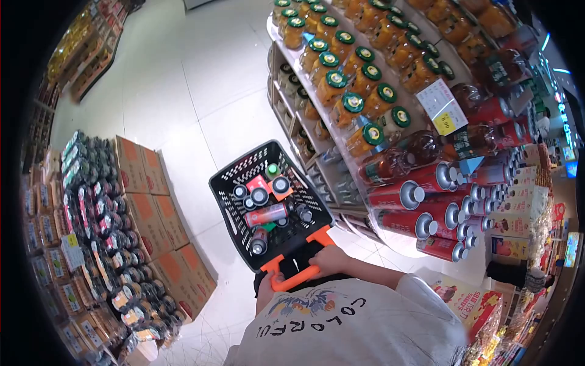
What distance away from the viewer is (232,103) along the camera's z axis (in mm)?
1308

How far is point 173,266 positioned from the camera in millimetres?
797

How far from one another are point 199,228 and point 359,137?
133.4 centimetres

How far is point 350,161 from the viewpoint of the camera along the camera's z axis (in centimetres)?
63.6

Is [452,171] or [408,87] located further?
[408,87]

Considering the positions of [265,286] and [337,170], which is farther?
[337,170]

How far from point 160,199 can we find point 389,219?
138.4 centimetres

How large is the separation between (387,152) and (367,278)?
34.3 cm

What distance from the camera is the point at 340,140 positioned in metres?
0.614

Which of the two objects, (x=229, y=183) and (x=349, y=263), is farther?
(x=229, y=183)

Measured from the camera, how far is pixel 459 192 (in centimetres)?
47.8

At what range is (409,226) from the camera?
476 mm

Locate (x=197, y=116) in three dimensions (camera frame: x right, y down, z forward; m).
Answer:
(-0.903, -0.612, 1.280)

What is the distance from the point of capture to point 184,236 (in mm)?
1121

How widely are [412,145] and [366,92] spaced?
0.734 ft

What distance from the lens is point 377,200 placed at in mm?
564

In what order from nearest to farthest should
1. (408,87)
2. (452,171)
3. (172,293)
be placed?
(452,171)
(408,87)
(172,293)

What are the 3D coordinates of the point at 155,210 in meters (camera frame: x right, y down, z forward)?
(-0.964, 0.134, 0.905)

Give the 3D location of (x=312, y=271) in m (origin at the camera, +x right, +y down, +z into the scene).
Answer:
(0.015, 0.218, 0.467)

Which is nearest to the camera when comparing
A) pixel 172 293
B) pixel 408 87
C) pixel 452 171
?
pixel 452 171

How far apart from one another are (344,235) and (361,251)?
0.249 m

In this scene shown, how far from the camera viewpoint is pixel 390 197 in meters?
0.525

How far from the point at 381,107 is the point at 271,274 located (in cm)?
63.3
